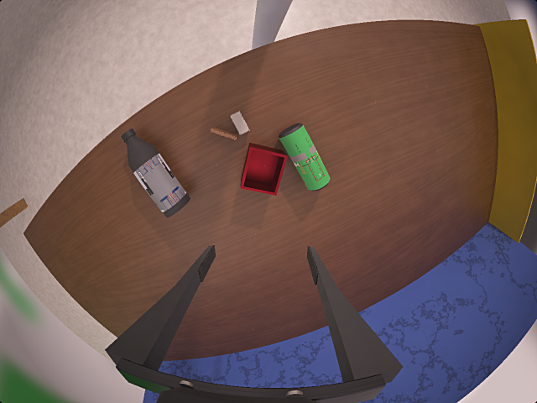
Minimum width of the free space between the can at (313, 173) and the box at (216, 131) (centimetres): 7.9 cm
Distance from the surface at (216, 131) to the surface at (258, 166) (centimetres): 11.4 cm
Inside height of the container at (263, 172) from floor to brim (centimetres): 5.1 cm
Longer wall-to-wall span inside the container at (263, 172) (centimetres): 7.0 cm
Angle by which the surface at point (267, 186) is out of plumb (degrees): 2°
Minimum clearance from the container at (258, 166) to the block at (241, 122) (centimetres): 2.3 cm
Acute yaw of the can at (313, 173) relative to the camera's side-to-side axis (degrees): 59°
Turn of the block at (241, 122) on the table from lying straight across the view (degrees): 64°
